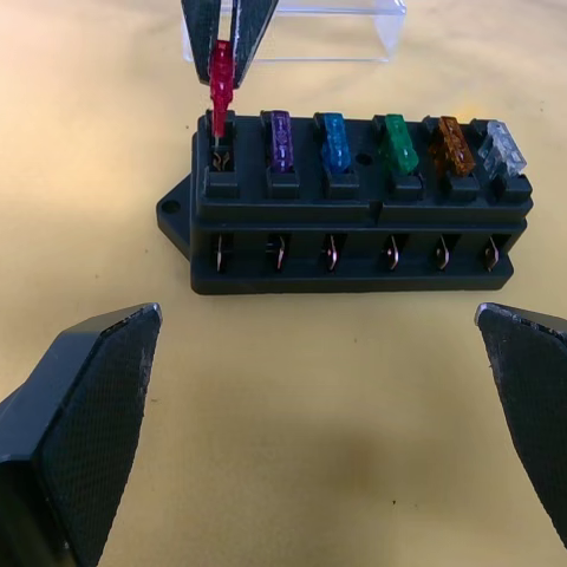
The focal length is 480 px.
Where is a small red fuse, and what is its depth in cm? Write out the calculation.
Pixel: (221, 62)
Edges: (221, 40), (221, 137)
Apparent span = 137 − 40 = 97 px
Physical span ≈ 2.4 cm
Depth = focal length × physical span ÷ apparent span = 480 × 2.4 ÷ 97 = 11.9 cm
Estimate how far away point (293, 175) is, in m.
0.124
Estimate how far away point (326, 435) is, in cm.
11.9
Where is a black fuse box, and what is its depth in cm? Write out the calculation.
Pixel: (367, 227)
Edges: (158, 203), (532, 203)
Apparent span = 532 − 158 = 374 px
Physical span ≈ 11.3 cm
Depth = focal length × physical span ÷ apparent span = 480 × 11.3 ÷ 374 = 14.5 cm
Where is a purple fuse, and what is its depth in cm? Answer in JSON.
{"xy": [281, 164], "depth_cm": 12.5}
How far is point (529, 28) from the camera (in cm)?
25.1
